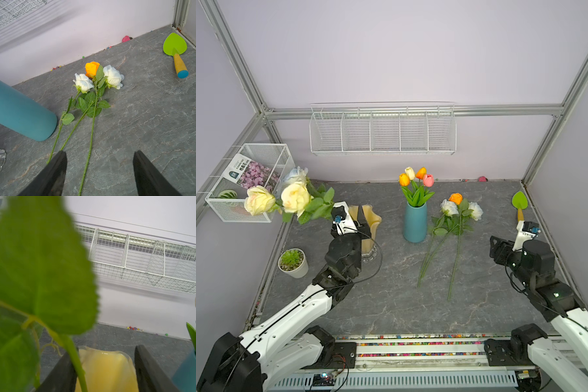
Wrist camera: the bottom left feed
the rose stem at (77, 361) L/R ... Left
